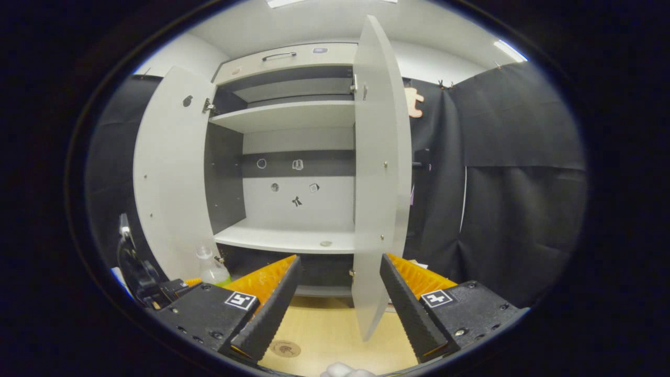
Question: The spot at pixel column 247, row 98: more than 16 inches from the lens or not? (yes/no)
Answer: Yes.

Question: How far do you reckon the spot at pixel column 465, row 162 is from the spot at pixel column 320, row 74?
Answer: 41.2 inches.

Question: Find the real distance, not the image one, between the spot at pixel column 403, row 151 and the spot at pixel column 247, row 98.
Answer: 30.2 inches.

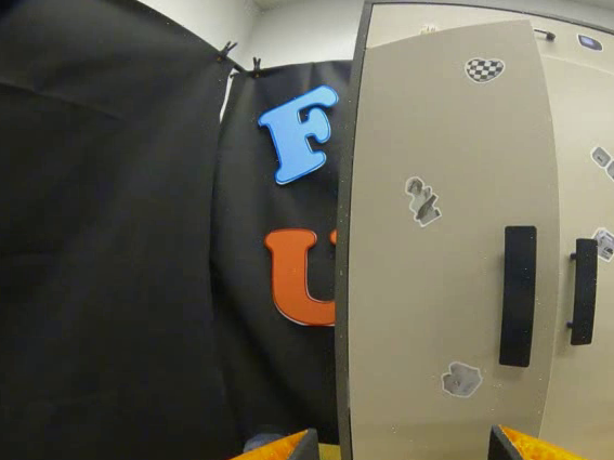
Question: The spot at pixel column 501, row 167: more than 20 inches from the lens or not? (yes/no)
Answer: No.

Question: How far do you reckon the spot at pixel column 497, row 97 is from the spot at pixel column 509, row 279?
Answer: 9.1 inches.

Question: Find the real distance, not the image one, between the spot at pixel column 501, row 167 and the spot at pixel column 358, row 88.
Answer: 9.9 inches.

